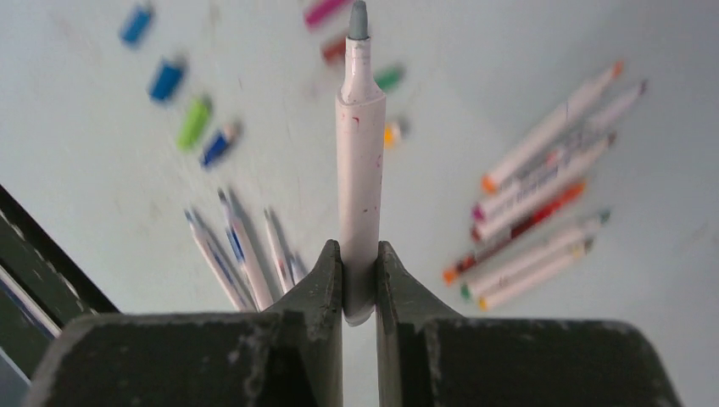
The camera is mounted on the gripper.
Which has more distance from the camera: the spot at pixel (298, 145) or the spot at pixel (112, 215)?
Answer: spot at pixel (112, 215)
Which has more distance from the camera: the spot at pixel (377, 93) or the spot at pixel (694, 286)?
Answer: spot at pixel (694, 286)
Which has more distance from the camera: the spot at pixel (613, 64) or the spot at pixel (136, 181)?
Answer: spot at pixel (136, 181)
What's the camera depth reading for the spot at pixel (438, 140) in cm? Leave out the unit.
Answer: 26.0
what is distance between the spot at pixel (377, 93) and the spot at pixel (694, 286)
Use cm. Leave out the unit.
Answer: 28.1
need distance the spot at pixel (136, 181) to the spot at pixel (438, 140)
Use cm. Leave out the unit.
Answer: 26.0
